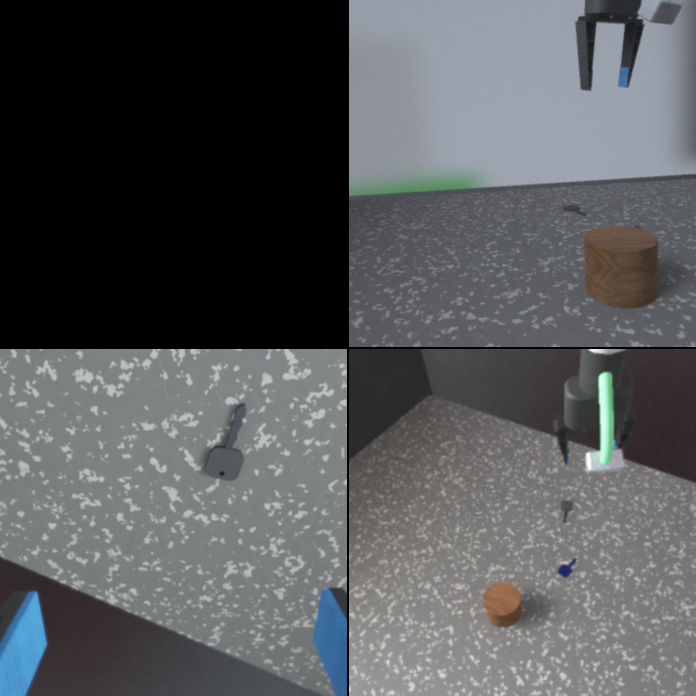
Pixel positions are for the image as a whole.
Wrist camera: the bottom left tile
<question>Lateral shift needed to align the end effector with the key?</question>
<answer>Right 0.032m</answer>
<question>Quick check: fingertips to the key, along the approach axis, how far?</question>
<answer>0.191m</answer>
